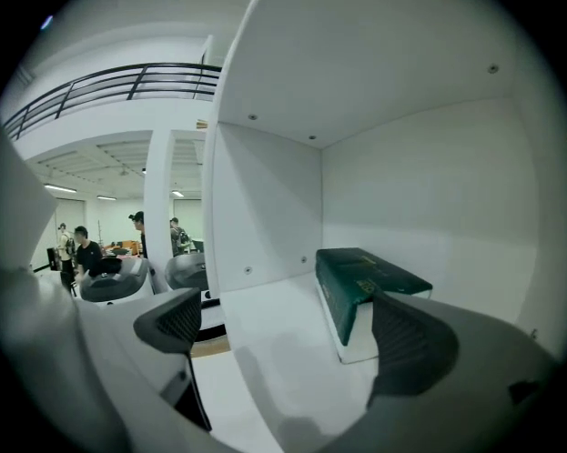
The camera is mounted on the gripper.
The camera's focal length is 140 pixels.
### What's the as-the-crow-flies distance from the point at column 401, row 212 to the point at column 187, row 258 in metres? No need to be exact. Answer in JSON.
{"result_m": 1.26}

### What's the depth of the white shelf seen at column 268, row 337 in this frame in metres? No need to be exact. Answer in JSON.
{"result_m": 0.14}

### Determine whether the point at column 329, row 238 or the point at column 169, row 267 is closer to the camera. Answer in JSON.
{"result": "point at column 329, row 238"}

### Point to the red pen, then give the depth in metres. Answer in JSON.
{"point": null, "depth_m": null}

